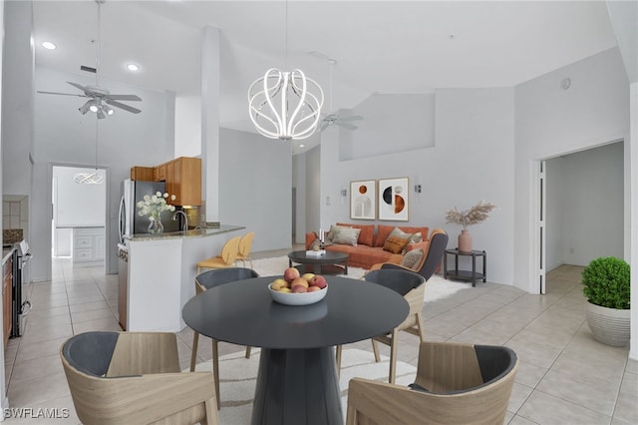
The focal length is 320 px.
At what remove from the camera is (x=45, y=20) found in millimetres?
4719

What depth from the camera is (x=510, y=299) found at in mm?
4465

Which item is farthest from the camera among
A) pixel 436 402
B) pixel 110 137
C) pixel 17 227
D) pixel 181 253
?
pixel 110 137

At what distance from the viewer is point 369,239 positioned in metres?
6.91

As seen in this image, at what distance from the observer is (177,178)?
17.9 ft

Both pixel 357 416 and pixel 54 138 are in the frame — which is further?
pixel 54 138

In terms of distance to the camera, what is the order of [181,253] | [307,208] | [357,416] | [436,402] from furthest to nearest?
[307,208] → [181,253] → [357,416] → [436,402]

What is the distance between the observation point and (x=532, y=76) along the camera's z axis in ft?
15.8

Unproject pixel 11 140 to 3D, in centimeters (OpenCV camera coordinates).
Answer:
(-409, -96, 430)

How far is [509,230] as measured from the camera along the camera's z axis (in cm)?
525

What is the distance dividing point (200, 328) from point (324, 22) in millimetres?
4193

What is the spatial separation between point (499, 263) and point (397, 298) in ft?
14.7

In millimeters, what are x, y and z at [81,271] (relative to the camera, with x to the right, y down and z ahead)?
(-4815, 1201, 6555)

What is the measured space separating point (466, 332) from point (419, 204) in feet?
11.5

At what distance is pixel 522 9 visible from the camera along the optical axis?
357 cm

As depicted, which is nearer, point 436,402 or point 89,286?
point 436,402

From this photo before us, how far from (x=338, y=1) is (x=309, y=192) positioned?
8160mm

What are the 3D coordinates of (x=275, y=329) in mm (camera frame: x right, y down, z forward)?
(-171, 463, 1278)

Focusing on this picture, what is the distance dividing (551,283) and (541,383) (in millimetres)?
3823

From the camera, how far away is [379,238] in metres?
6.77

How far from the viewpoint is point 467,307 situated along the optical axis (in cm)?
411

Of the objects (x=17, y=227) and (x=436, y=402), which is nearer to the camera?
(x=436, y=402)

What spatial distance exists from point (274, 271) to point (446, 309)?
318cm
